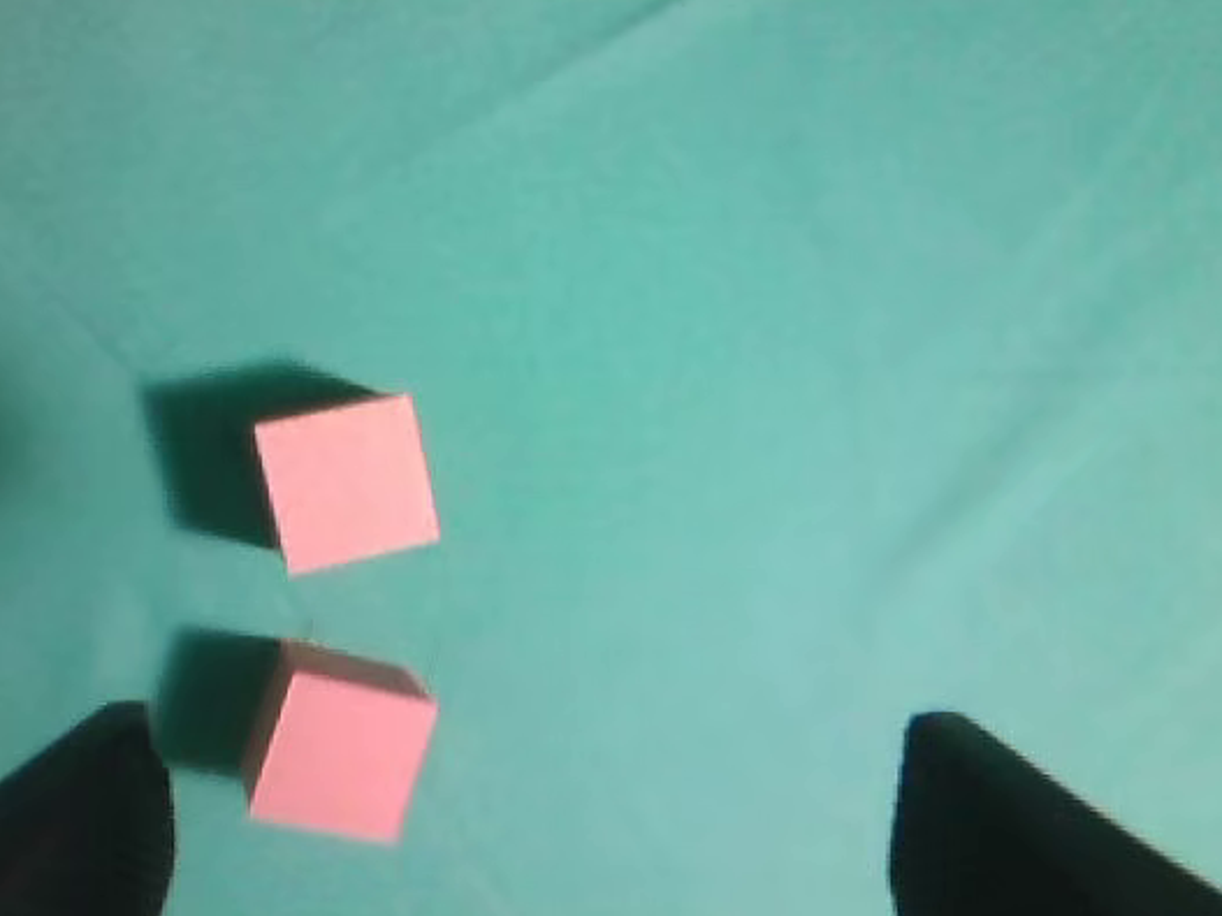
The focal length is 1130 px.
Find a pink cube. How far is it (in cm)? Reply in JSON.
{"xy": [344, 722], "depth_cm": 22.6}
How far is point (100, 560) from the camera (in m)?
0.23
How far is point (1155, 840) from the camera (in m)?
0.34
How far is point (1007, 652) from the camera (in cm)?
31.6
